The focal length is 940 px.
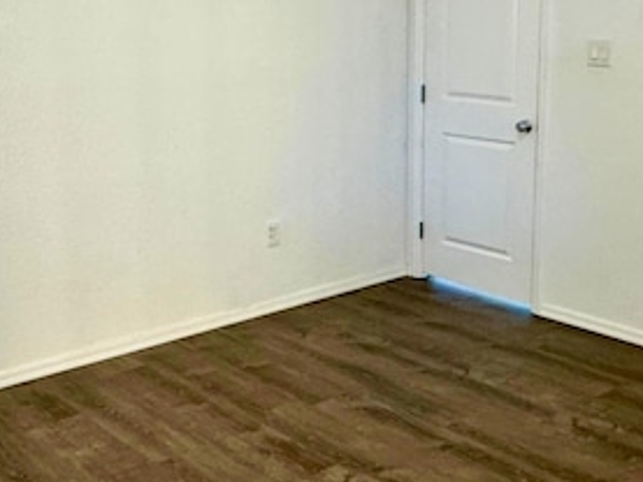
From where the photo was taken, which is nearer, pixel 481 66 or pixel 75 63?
pixel 75 63

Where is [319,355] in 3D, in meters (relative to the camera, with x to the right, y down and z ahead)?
(0.00, 0.48, 4.01)

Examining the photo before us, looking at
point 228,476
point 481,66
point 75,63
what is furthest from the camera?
point 481,66

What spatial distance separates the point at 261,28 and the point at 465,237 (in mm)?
1461

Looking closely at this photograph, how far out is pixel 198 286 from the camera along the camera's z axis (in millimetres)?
4296

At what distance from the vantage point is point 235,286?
442cm

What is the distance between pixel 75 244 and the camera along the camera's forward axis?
389cm

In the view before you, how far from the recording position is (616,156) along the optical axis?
395 centimetres

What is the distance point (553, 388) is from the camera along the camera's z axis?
3.63 meters

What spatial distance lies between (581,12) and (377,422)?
1.96 metres

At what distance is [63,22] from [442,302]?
2190 millimetres

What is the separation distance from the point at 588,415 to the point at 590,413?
2cm

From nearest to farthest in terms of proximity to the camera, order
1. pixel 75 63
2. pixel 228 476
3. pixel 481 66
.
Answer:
pixel 228 476
pixel 75 63
pixel 481 66

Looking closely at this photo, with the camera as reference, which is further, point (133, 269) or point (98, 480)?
point (133, 269)

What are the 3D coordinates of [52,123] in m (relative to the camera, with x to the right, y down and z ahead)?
(-1.04, -0.46, 3.72)

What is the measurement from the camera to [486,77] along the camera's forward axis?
174 inches

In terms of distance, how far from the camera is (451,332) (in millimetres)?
4235

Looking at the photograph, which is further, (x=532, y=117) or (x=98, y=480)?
(x=532, y=117)

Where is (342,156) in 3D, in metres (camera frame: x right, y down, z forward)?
(0.11, -0.42, 4.64)

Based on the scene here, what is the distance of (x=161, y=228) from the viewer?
412 cm

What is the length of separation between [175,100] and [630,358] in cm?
221

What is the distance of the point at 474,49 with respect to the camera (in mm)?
4447

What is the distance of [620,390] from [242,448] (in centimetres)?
146
